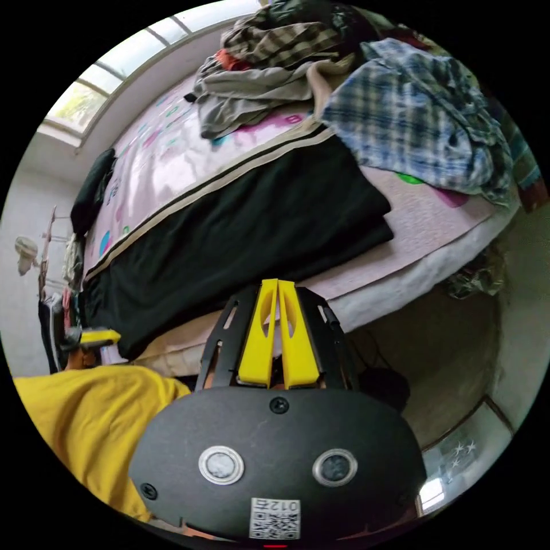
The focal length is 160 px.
(1) Is pixel (195,354) or is pixel (366,305) the farther one from the camera?
Solution: pixel (195,354)
(2) Along the optical axis, what's the offset from pixel (369,301) to pixel (205,242)? (in metres)
Solution: ~0.056 m
(3) In this picture, how far from the camera is pixel (255,162)? (in metres)
Solution: ~0.270 m
(4) Estimate the distance that separates pixel (369,301) and pixel (205,242). (in metres)
Solution: ~0.318 m
(5) What is the distance between pixel (255,162) and pixel (330,167), measured point to point? (in metres)
Solution: ~0.148 m
(6) Please tell me the depth of pixel (330,167) as seen from the camera. (in metres)
Solution: ~0.239 m
(7) Depth of pixel (310,212) from the viewer? (in metres)
Solution: ~0.248 m
